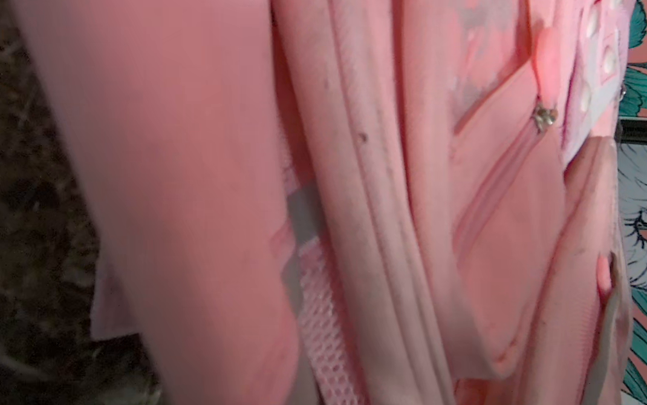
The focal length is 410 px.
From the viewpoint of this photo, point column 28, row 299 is 3.1 inches away.
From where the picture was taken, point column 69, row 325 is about 3.4 inches away.
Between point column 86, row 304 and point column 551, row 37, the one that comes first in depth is point column 86, row 304.
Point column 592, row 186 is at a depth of 8.6 inches.
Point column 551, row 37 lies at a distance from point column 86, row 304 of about 6.5 inches.
